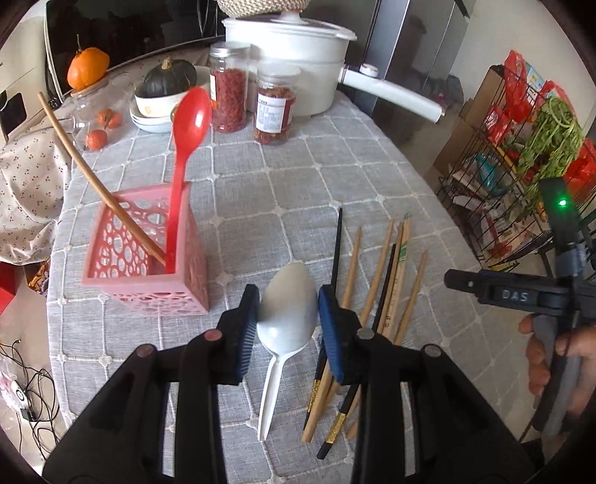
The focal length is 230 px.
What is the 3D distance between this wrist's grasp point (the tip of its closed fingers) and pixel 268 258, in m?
0.106

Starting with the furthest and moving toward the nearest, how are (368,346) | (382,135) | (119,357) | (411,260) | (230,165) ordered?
(382,135), (230,165), (411,260), (119,357), (368,346)

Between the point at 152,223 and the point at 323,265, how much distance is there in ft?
0.560

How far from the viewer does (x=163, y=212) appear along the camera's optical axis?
162 millimetres

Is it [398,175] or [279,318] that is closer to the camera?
[279,318]

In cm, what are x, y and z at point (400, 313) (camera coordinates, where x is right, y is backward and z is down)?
(12.0, -21.3, 8.5)

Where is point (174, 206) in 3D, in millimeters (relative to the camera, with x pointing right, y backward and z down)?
(-78, -145, -19)

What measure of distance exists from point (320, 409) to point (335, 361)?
12.5 centimetres

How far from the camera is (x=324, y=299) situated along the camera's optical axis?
11.0cm

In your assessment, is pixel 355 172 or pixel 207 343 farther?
pixel 355 172

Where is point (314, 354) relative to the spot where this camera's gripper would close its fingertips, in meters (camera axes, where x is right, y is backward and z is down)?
(0.025, -0.056, 0.074)

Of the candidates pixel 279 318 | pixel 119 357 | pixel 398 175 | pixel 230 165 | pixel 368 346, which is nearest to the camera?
pixel 368 346

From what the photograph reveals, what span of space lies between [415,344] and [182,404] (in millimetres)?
232

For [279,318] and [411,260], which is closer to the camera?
[279,318]

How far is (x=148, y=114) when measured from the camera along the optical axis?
28.4 centimetres

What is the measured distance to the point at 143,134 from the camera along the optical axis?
0.318m

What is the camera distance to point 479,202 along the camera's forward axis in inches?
15.45

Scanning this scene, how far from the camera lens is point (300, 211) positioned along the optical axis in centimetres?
27.1

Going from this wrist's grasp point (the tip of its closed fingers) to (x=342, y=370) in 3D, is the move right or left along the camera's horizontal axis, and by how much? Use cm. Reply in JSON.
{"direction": "right", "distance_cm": 1.9}

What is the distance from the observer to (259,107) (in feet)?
0.918

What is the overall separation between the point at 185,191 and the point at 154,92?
27.6 centimetres

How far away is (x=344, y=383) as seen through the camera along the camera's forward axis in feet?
0.213

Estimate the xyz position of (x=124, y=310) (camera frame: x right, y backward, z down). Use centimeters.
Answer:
(-16.6, -18.0, 7.8)

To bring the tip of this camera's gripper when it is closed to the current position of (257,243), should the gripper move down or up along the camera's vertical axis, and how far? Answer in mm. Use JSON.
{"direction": "up", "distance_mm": 25}

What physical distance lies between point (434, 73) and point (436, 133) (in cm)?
67.9

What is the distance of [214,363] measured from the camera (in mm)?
67

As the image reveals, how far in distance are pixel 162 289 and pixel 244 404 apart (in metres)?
0.122
